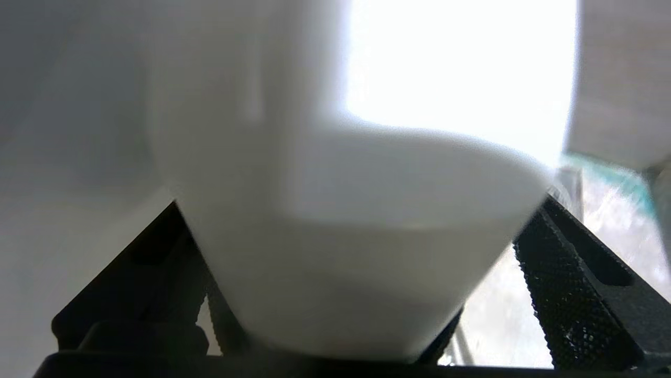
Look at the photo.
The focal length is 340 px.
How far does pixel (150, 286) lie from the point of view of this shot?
7 cm.
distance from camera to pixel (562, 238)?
9 cm.
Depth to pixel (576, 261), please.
8 cm.
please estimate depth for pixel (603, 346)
7 cm.
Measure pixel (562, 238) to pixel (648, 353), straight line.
3 cm.
